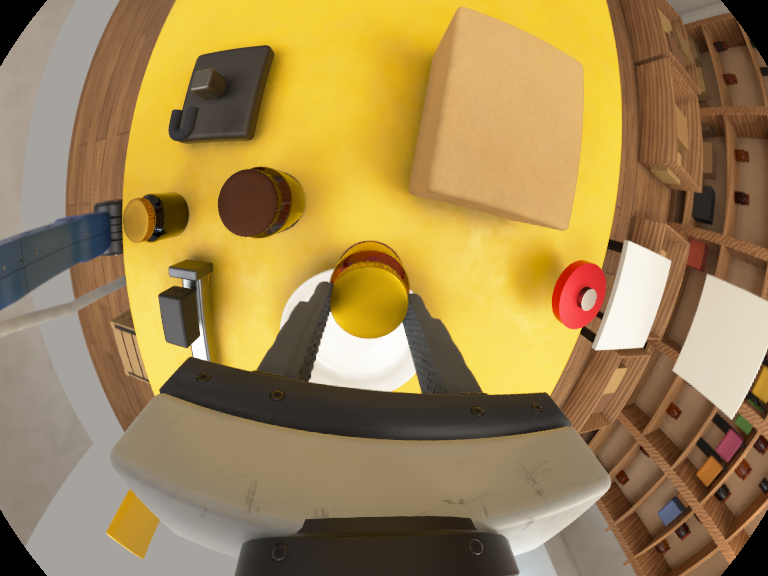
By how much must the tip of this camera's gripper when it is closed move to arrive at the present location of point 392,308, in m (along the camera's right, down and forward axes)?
(0.018, 0.004, -0.014)

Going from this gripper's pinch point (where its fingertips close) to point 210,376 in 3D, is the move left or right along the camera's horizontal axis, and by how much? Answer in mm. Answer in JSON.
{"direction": "left", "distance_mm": 39}

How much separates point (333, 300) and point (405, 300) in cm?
5.2

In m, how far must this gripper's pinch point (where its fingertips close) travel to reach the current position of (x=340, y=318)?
0.03

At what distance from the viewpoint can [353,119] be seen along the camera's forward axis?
32.9 cm

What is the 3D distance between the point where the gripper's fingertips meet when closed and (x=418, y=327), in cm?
6.3

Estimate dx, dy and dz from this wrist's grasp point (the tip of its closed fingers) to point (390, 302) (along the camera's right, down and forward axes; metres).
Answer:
(0.017, 0.000, -0.016)

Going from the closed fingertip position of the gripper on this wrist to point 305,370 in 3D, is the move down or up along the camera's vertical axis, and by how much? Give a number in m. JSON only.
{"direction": "down", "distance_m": 0.025}

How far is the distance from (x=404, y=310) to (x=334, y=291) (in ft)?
0.17

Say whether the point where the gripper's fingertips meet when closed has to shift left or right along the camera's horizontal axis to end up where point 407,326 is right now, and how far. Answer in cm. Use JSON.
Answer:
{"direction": "right", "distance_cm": 2.9}

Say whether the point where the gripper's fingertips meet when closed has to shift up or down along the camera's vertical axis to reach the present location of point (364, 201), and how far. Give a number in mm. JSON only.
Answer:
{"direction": "up", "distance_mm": 135}

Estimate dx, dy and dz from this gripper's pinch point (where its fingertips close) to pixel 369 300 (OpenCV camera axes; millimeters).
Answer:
(2, -2, -17)

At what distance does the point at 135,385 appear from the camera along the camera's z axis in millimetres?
1303

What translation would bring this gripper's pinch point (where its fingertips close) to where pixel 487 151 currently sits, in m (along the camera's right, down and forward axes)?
(0.114, -0.145, 0.018)

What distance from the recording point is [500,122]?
216 millimetres

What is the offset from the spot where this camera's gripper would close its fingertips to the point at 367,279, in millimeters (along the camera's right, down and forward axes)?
(1, -17, -22)

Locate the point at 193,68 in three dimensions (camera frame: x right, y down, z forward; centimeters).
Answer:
(-33.2, -38.2, 26.5)

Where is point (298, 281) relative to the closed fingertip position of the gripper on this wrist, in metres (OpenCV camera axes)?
(-0.120, -0.021, 0.193)

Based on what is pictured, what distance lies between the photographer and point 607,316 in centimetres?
79.2

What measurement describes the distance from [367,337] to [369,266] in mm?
55
